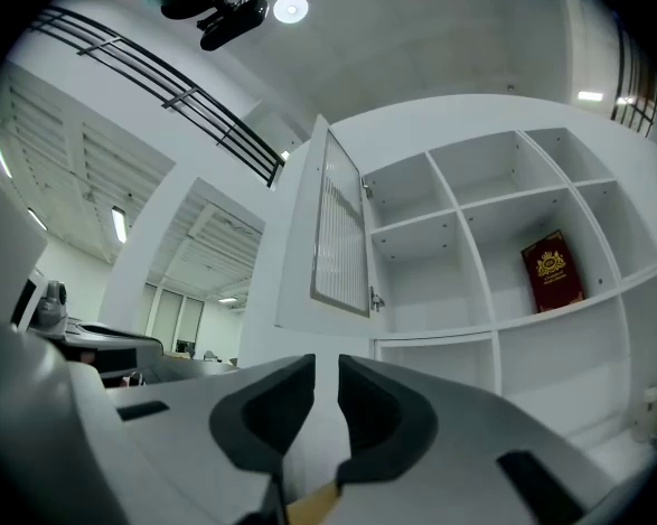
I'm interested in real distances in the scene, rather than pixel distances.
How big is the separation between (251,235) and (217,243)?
0.68 meters

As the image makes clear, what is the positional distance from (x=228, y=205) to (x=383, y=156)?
1.43 metres

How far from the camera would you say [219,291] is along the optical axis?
4476mm

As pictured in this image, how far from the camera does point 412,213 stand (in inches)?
29.35

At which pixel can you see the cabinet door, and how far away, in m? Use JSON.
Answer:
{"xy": [338, 226], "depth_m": 0.370}

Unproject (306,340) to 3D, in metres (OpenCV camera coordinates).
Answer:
(-0.114, 0.405, 0.815)

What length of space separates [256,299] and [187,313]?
5.96 m

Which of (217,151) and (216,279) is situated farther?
(216,279)

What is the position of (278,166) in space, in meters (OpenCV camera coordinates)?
(-0.756, -1.475, 2.337)

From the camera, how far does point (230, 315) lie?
19.452 feet

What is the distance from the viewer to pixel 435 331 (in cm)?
31.8

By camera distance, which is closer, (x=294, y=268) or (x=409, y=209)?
(x=294, y=268)

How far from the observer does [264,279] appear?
1.28m

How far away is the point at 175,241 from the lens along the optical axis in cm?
218.0

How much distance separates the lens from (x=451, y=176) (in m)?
0.61

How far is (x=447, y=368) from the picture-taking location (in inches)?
16.95

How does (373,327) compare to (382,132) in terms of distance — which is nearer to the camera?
(373,327)

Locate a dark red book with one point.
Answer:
(551,271)

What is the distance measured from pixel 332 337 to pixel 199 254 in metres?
3.13
